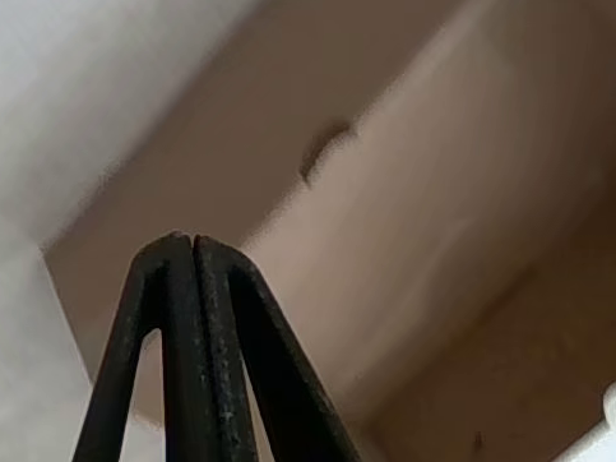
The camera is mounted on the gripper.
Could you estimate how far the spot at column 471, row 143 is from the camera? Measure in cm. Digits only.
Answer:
51.5
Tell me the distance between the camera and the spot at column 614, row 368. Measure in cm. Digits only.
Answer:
53.8
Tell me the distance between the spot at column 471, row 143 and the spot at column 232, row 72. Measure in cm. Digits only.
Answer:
17.5
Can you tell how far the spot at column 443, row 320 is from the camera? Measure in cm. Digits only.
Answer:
59.1
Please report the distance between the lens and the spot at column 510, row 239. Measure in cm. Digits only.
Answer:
57.4
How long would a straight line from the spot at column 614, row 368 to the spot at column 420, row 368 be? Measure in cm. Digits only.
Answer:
12.3
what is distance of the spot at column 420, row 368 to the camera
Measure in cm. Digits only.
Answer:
60.8
